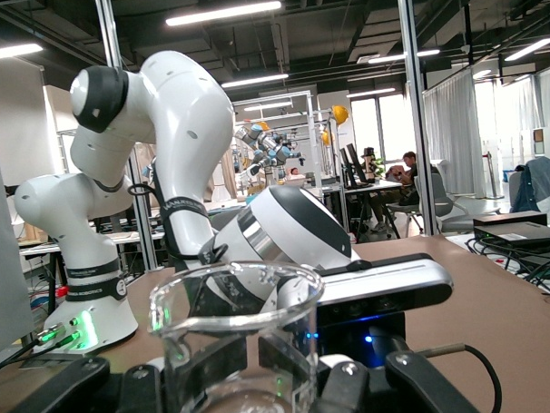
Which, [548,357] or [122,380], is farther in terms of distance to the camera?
[548,357]

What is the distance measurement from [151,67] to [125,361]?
573mm

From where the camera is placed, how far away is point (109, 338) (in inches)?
30.86

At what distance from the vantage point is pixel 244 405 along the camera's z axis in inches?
3.67

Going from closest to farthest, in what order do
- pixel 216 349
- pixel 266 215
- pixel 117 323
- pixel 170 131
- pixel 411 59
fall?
1. pixel 216 349
2. pixel 266 215
3. pixel 170 131
4. pixel 117 323
5. pixel 411 59

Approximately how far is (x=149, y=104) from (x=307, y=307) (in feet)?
1.522

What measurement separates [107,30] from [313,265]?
148.1 cm

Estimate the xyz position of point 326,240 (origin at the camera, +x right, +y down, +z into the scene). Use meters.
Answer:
(0.045, 0.030, 0.308)

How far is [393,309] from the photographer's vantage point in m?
0.218

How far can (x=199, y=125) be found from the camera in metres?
0.452

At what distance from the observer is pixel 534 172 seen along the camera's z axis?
7.567 ft

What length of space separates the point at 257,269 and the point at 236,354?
0.039 meters

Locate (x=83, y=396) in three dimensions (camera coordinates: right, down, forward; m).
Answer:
(-0.051, 0.051, 0.094)

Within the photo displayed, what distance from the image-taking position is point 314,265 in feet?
1.013

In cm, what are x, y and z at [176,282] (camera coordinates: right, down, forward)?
(-3.4, 2.7, 12.3)

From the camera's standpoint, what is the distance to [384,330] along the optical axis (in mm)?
221

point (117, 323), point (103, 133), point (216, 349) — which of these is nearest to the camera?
point (216, 349)

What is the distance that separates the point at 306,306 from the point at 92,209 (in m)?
0.766

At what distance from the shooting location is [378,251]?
1252 mm

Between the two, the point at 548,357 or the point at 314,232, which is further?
the point at 548,357

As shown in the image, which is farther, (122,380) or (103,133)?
(103,133)

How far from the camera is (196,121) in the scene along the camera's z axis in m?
0.451

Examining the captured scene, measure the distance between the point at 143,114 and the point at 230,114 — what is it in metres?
0.147
